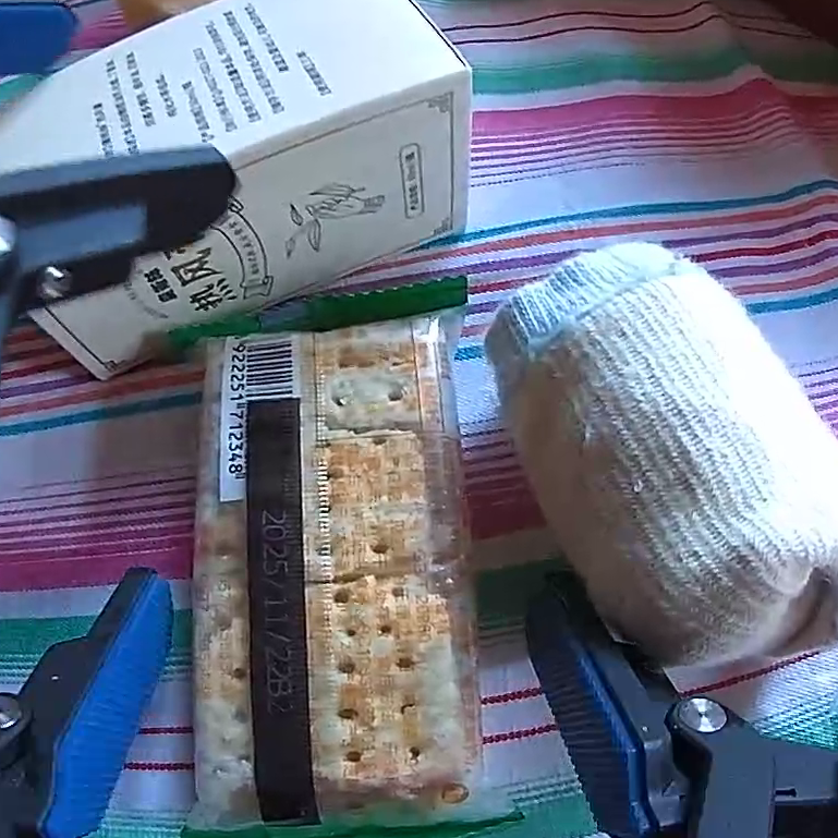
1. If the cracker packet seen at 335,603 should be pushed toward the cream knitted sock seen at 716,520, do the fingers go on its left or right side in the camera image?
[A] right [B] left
B
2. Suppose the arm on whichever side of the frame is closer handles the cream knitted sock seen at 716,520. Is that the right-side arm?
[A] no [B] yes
B
